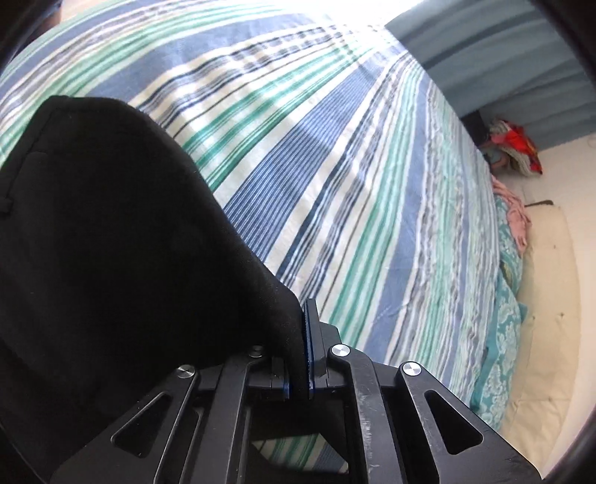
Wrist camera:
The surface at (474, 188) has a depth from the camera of 0.736 meters.
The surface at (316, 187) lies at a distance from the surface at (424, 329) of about 0.297 meters.
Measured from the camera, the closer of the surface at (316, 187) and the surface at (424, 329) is the surface at (316, 187).
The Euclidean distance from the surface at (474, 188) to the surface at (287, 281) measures 0.976 meters.
